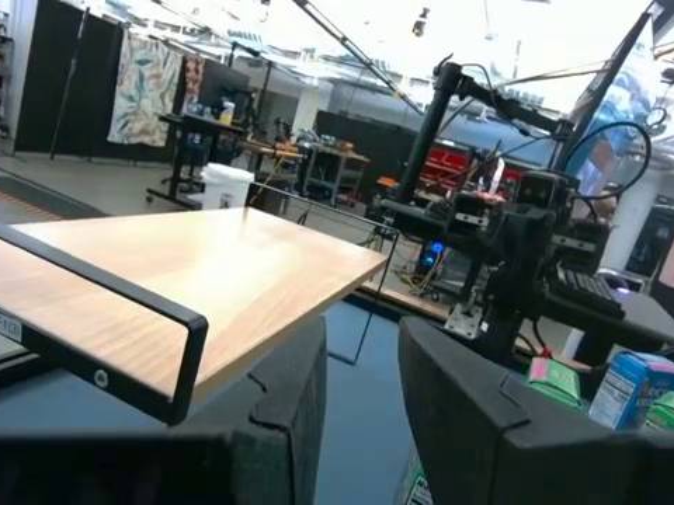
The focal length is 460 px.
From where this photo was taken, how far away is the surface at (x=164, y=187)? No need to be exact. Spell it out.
four hundred eighty-seven centimetres
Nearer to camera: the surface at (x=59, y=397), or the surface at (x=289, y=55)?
the surface at (x=59, y=397)
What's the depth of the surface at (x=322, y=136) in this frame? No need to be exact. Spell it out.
five hundred four centimetres
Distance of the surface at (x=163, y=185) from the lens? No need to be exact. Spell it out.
four hundred ninety-three centimetres
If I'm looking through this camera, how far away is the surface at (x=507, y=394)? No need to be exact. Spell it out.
seven centimetres
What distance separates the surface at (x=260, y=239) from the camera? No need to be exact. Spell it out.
forty-five centimetres
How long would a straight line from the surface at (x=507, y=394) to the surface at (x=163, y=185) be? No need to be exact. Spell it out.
five hundred twenty-eight centimetres
